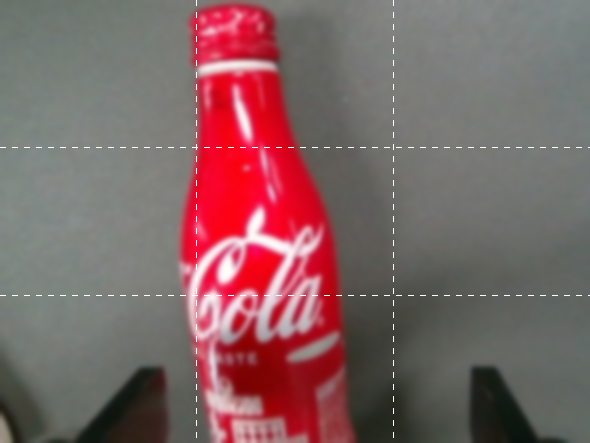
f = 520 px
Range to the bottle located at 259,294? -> 15.5 centimeters
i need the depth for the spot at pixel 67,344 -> 22.4 centimeters
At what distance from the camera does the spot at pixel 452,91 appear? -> 18.6 centimeters
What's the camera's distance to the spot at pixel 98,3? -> 20.3 centimeters
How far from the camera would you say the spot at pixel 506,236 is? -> 19.1 centimeters
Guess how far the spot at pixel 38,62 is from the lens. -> 20.9 centimeters
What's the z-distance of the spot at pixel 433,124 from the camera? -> 18.9 centimeters
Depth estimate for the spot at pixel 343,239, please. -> 20.1 centimeters
